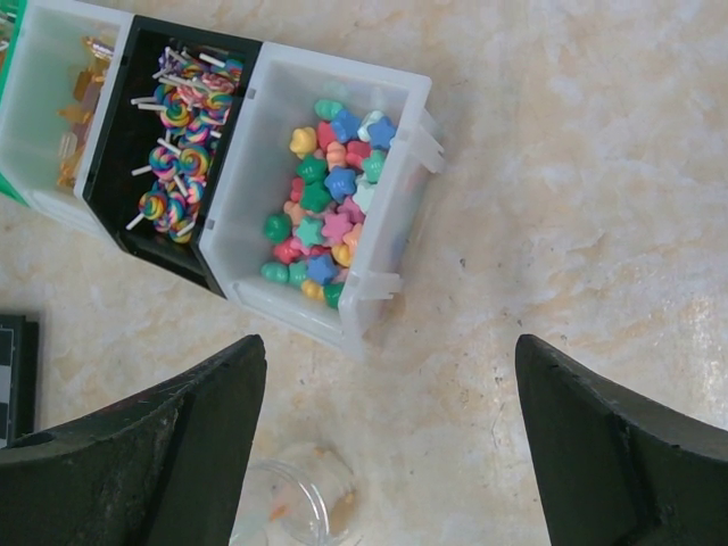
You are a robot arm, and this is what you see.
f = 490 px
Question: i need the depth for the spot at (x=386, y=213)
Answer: roughly 11.3 inches

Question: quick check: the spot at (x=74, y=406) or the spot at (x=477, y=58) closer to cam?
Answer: the spot at (x=477, y=58)

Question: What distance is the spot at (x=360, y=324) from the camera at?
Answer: roughly 12.8 inches

